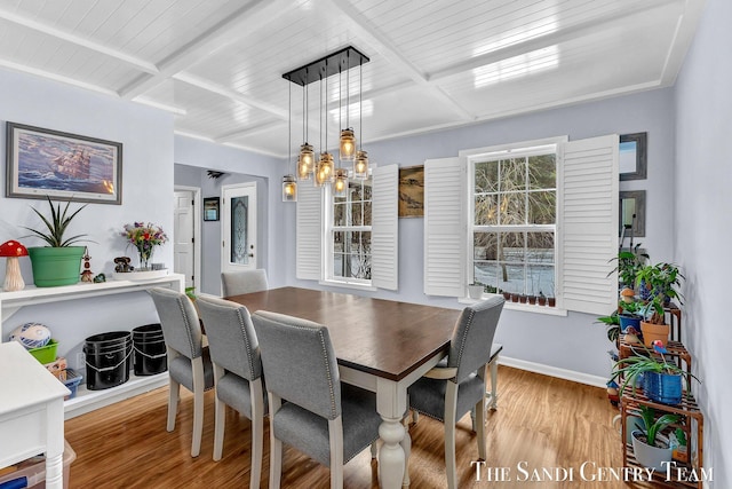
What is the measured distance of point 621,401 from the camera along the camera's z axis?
1866 mm

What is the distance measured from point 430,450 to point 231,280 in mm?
2146

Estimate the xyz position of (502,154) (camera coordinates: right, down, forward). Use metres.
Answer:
(1.33, -0.88, 3.40)

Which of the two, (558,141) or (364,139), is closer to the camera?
(558,141)

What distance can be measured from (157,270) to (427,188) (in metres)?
2.72

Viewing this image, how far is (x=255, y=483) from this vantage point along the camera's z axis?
171 centimetres

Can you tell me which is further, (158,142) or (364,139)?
(364,139)

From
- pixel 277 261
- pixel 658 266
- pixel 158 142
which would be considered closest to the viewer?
pixel 658 266

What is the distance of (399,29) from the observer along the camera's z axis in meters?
1.95

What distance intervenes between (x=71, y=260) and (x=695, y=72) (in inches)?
162

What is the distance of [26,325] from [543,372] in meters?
4.16

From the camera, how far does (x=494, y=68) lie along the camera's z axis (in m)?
2.41

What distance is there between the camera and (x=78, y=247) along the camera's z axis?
2.55 m

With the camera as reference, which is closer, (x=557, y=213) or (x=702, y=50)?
(x=702, y=50)

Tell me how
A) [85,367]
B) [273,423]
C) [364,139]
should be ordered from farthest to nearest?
1. [364,139]
2. [85,367]
3. [273,423]

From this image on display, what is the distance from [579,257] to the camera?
2.97 m

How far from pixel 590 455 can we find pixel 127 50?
3.77 meters

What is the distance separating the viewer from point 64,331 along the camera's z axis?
2.70m

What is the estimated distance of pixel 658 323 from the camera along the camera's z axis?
202cm

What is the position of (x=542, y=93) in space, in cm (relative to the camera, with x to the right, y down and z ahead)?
(144, -123, 285)

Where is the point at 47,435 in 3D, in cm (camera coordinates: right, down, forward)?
(-100, 60, 109)

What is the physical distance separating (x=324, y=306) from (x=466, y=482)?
1382 millimetres

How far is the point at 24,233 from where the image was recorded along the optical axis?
2.53 m
